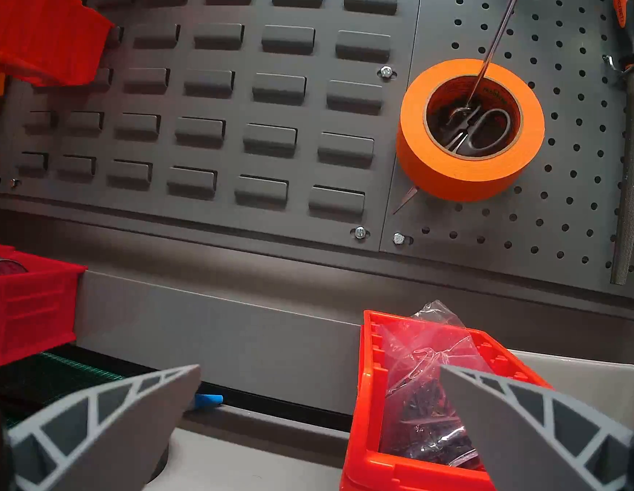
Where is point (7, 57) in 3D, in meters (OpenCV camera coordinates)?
(-0.270, -0.169, 0.258)

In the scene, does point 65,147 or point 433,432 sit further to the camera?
point 65,147

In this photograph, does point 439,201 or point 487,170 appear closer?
point 487,170

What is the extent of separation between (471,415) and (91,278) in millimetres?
363

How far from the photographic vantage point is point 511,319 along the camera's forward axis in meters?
0.33

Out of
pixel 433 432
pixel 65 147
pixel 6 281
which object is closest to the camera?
pixel 433 432

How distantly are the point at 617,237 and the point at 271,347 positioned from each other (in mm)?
324

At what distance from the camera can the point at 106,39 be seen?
36.6 centimetres

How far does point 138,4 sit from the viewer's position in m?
0.36

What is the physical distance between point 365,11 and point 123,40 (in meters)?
0.26

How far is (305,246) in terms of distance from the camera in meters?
0.34

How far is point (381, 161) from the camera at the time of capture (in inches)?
12.92

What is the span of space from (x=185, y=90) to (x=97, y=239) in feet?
0.80

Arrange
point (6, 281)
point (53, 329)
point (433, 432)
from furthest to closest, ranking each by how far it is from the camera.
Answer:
point (53, 329)
point (6, 281)
point (433, 432)

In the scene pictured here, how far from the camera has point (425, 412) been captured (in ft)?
0.67

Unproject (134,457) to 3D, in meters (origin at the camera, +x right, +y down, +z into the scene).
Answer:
(-0.040, 0.045, 0.067)

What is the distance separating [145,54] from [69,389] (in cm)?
39.4

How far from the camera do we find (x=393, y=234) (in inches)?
12.86

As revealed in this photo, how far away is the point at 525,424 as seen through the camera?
6.7 cm

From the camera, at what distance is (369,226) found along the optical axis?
0.33 meters

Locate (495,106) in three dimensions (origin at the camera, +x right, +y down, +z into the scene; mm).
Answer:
(150, -118, 287)

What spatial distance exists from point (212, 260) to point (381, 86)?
0.28m

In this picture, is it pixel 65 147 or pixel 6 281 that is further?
pixel 65 147
